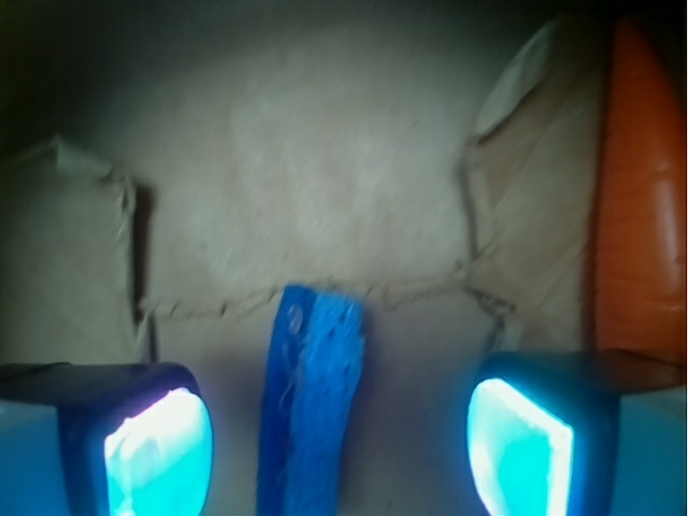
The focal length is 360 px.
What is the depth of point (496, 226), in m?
0.094
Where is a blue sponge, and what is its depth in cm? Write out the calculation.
Pixel: (316, 346)
Edge pixels: (263, 398), (348, 412)
Apparent span = √((348 - 263)² + (412 - 398)²) = 86 px
Real span ≈ 2.0 cm
Distance from the camera = focal length × real span / apparent span = 360 × 2.0 / 86 = 8.4 cm
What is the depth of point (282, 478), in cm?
7.8
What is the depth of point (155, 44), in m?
0.100
